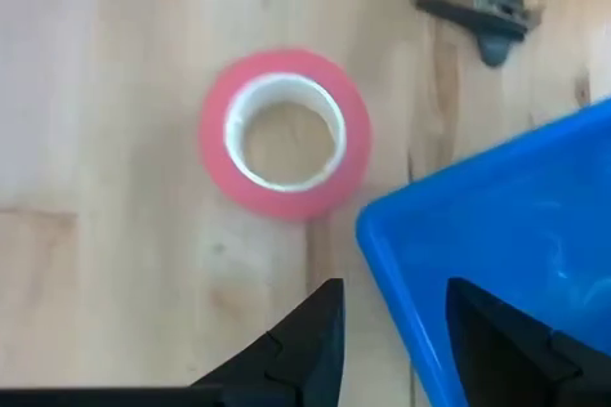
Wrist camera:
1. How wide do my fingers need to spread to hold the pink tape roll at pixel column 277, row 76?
~6.0 cm
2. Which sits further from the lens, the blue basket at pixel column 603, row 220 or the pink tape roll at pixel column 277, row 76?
the blue basket
